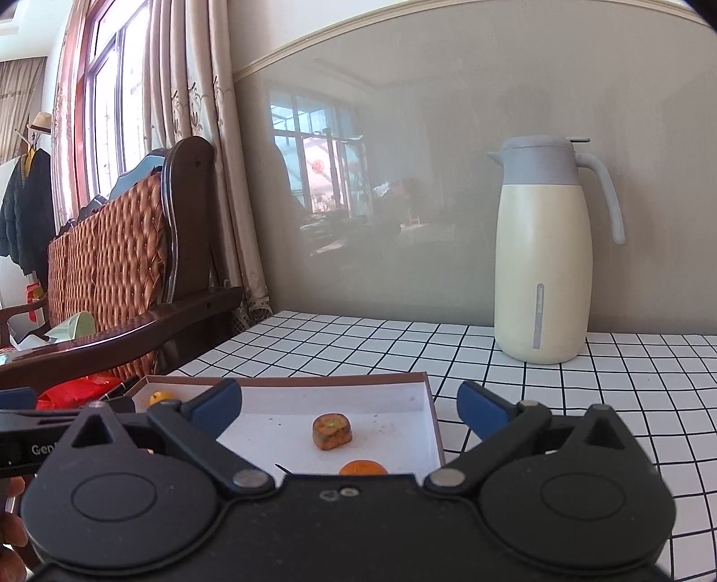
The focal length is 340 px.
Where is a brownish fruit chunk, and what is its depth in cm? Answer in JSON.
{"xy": [332, 429], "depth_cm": 27.2}
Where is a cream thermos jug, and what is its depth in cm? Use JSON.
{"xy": [543, 245], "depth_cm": 31.5}
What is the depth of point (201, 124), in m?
0.60
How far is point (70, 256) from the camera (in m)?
0.99
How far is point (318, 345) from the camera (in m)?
0.50
